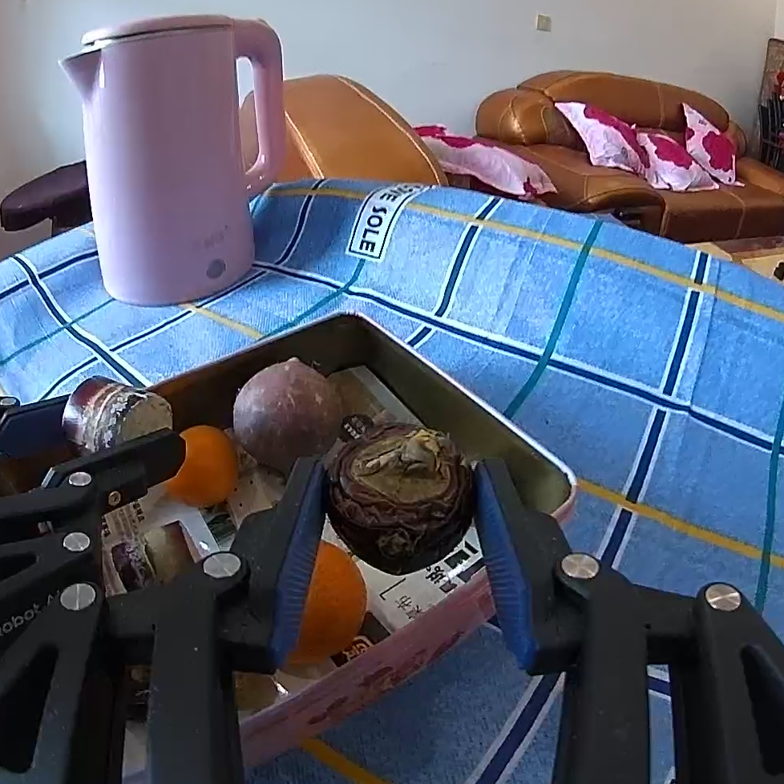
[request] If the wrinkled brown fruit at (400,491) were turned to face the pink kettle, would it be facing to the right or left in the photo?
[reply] left
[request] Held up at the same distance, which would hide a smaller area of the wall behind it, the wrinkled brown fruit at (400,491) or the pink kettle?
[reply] the wrinkled brown fruit
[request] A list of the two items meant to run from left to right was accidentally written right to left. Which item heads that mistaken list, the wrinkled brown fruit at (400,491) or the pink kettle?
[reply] the wrinkled brown fruit
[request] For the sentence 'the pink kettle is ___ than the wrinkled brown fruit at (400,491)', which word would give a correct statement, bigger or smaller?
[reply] bigger
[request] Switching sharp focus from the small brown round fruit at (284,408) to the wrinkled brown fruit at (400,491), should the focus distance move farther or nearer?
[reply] nearer
